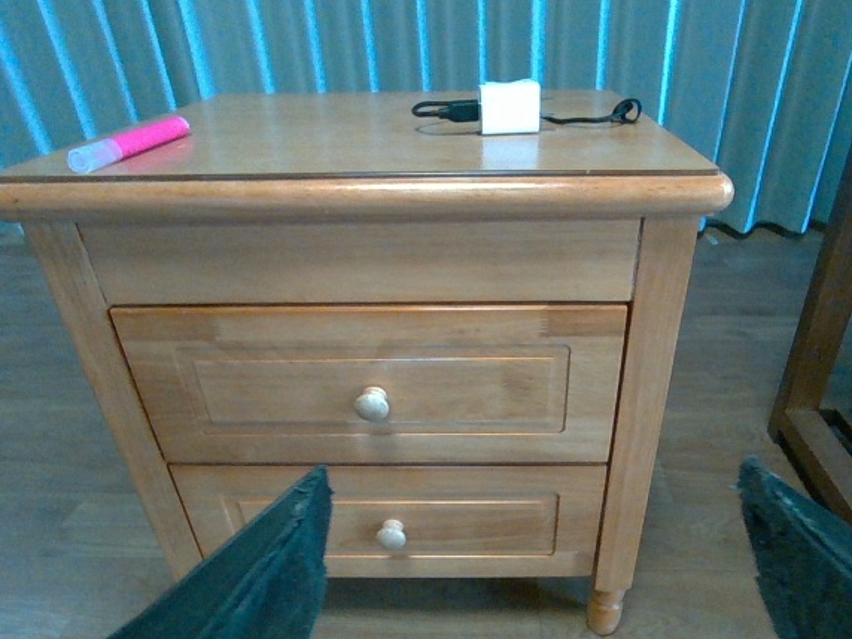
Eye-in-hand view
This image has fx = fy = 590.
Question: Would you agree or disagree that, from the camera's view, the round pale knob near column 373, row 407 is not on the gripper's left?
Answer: Disagree

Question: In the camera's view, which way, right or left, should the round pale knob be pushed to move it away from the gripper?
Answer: Left

